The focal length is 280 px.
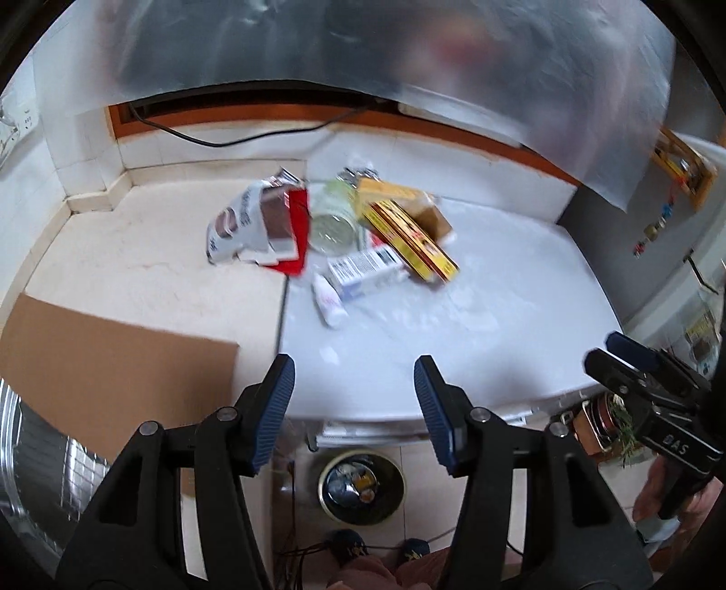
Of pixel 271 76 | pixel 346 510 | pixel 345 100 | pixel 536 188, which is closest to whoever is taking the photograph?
pixel 271 76

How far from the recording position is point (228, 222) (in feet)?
0.99

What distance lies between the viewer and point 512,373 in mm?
303

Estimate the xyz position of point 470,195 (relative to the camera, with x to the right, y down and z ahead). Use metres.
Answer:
(0.222, -0.184, 0.502)

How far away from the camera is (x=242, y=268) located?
0.33 metres

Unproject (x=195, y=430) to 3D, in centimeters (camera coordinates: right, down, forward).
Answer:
(-5.1, 4.5, 7.1)

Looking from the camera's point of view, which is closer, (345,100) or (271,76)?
(271,76)

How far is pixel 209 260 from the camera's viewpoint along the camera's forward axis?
321 mm

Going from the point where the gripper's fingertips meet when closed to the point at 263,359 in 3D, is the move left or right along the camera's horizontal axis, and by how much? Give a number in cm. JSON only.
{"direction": "left", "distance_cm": 9.4}

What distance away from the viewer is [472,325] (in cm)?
33.8

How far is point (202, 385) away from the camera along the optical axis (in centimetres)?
23.2

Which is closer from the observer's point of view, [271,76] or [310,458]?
[271,76]

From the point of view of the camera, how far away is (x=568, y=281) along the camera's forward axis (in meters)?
0.43

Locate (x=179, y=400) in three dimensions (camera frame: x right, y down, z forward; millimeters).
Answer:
(-171, 106, 217)

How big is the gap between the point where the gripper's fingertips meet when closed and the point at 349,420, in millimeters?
149

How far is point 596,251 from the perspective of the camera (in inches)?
18.98

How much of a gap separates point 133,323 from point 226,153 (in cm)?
31.8

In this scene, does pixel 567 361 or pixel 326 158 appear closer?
pixel 567 361

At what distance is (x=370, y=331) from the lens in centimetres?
31.0

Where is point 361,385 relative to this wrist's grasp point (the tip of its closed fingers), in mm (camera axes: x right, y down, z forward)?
(5, 61, 139)

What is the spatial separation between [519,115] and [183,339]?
1.834 ft

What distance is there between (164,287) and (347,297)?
0.762 ft

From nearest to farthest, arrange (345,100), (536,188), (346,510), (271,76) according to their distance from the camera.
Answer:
(271,76), (345,100), (536,188), (346,510)

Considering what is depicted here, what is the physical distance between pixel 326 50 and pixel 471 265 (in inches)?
14.84

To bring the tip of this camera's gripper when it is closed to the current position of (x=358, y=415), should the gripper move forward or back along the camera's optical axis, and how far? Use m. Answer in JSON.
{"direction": "forward", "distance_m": 0.121}

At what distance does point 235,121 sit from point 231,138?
1.23 inches

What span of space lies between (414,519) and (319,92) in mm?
1227
